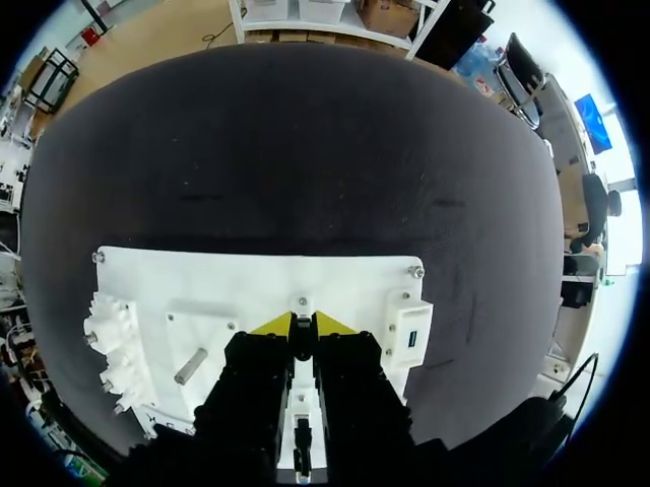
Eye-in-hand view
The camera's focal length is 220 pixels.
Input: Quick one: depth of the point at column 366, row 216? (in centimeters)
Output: Approx. 16.0 centimeters.
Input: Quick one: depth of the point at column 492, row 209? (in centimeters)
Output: Approx. 17.5 centimeters.
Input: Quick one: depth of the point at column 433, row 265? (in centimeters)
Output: Approx. 16.5 centimeters.
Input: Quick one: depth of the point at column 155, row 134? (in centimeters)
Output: Approx. 14.3 centimeters.
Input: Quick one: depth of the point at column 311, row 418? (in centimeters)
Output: Approx. 13.9 centimeters.
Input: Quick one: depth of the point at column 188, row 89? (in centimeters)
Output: Approx. 14.6 centimeters.
